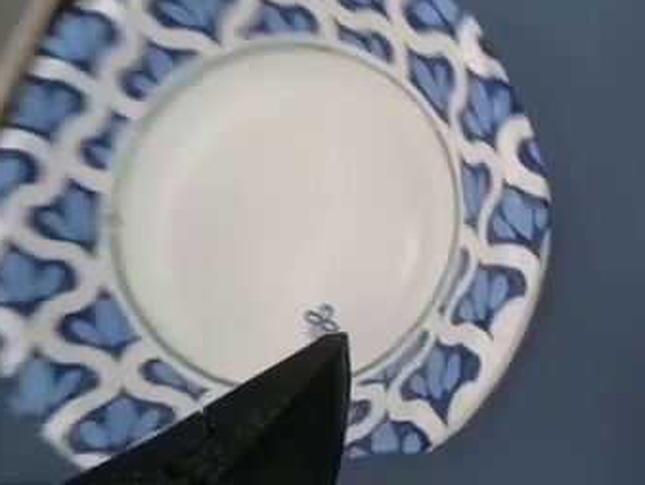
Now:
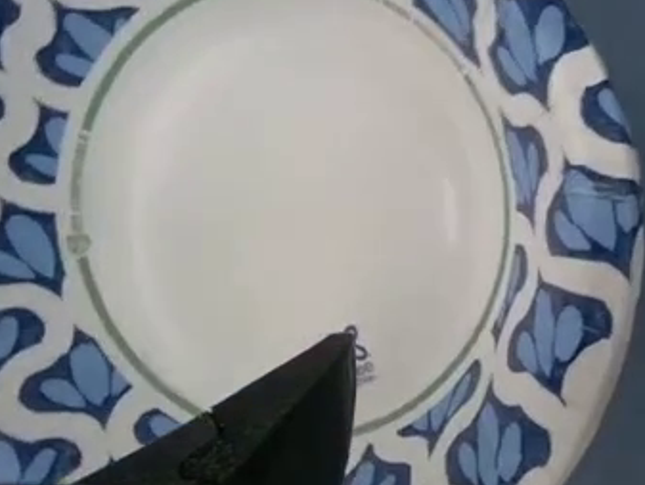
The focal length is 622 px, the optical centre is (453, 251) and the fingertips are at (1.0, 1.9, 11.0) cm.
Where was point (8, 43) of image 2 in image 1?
[105, 61]
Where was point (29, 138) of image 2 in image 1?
[97, 133]
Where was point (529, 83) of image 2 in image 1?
[485, 134]
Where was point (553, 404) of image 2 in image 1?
[484, 339]
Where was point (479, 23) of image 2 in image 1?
[454, 96]
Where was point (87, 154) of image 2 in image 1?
[136, 154]
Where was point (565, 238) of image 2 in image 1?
[499, 231]
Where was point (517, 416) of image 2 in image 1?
[458, 349]
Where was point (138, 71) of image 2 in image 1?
[191, 99]
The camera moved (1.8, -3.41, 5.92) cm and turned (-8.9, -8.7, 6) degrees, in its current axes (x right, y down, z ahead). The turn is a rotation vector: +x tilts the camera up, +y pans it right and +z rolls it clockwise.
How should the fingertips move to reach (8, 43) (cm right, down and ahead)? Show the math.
In image 1: (105, 61)
Lens distortion: small
With the camera's turn undone = (105, 61) rotated by (8.9, 8.7, -6) degrees = (183, 1)
Shift in x = 183 - 8 = 175 px
Pixels from centre = 183 - 453 = -270 px
Depth = (focal length * move right - pixels from centre * move ahead) / shift = (622 * 1.8 - (-270) * 5.92) / 175 = (1119.6 - (-1598.4)) / 175 = 2718 / 175 = 15.5 cm
Right of the camera: about -11.3 cm
Down from the camera: about -5.3 cm
From the fingertips = (right, down, depth) - fingertips = (-11.3, -5.3, 15.5) - (1.0, 1.9, 11.0) = (-12.3, -7.2, 4.5) cm
Between the fingers? no
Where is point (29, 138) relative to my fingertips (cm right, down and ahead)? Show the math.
In image 1: (97, 133)
Lens distortion: small
With the camera's turn undone = (97, 133) rotated by (8.9, 8.7, -6) degrees = (188, 74)
Shift in x = 188 - 29 = 159 px
Pixels from centre = 188 - 453 = -265 px
Depth = (focal length * move right - pixels from centre * move ahead) / shift = (622 * 1.8 - (-265) * 5.92) / 159 = (1119.6 - (-1568.8)) / 159 = 2688.4 / 159 = 16.9 cm
Right of the camera: about -11.7 cm
Down from the camera: about -3.1 cm
From the fingertips = (right, down, depth) - fingertips = (-11.7, -3.1, 16.9) - (1.0, 1.9, 11.0) = (-12.7, -5.0, 5.9) cm
Between the fingers? no
